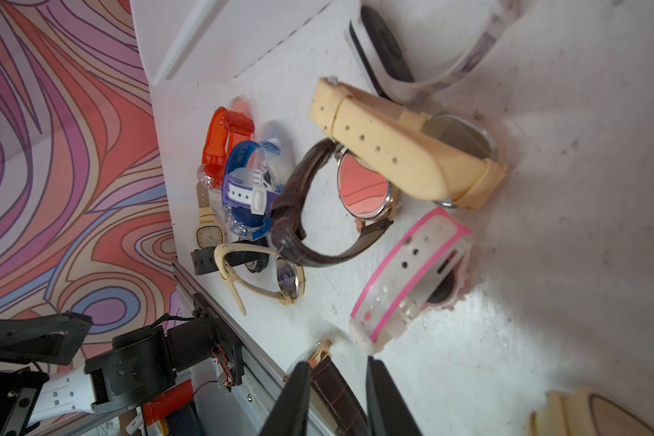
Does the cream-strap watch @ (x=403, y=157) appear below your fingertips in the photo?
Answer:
No.
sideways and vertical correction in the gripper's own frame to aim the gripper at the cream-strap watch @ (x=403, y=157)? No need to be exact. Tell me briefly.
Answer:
You'd move 2 centimeters right and 7 centimeters up.
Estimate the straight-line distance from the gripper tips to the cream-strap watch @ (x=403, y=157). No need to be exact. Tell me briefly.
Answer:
That's about 8 centimeters.
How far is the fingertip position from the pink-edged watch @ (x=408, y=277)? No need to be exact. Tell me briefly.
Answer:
4 centimeters from the fingertips.
